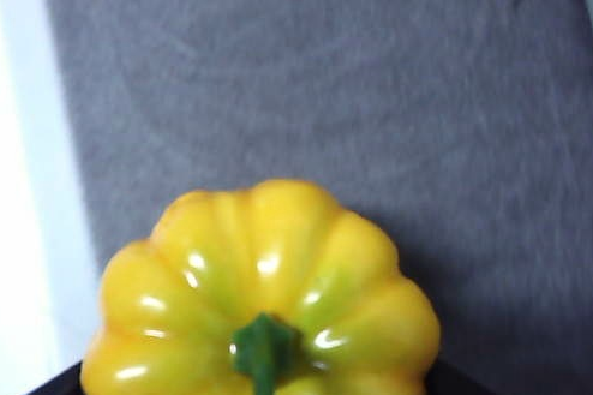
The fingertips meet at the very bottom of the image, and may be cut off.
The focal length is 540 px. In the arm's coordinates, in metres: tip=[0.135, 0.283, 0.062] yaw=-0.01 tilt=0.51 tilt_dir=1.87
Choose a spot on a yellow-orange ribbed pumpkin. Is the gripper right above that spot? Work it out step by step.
Yellow-orange ribbed pumpkin: at (258, 358)
Where the gripper would land: (260, 376)
Error right in the picture ≈ 0.004 m
Error up in the picture ≈ 0.006 m
Picture right, in the arm's axes = (cos(yaw), sin(yaw)) = (cos(-0.01), sin(-0.01)) = (1.000, -0.010)
Picture up, in the arm's axes = (-sin(yaw), cos(yaw)) = (0.010, 1.000)
Move = error right × picture right + error up × picture up = 0.004 × (1.000, -0.010) + 0.006 × (0.010, 1.000) = (0.004, 0.006) m
Target = tip + move = (0.135, 0.283) + (0.004, 0.006) = (0.139, 0.289) m
Distance to move = √(0.004² + 0.006²) = 0.007 m
Lined up (within 0.02 m)? 0.007 < 0.02, so yes
